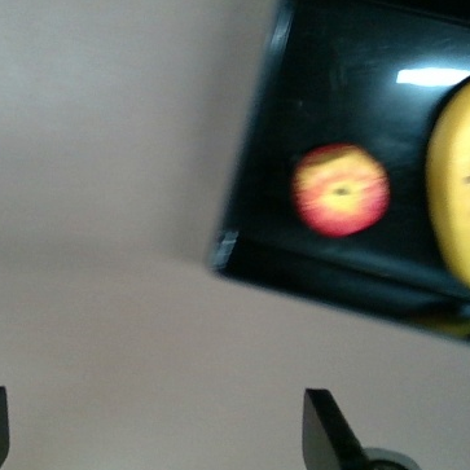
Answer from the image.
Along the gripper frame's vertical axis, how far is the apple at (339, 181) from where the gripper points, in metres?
Up 0.076 metres.

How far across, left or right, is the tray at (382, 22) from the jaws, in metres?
Right 0.171 metres.

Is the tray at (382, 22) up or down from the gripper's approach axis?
Up.

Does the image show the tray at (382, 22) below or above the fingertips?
Above.

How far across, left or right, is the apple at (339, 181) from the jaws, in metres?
Right 0.125 metres.

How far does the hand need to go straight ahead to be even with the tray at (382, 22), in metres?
0.267 metres.

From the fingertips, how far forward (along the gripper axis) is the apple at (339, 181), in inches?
8.7 inches.

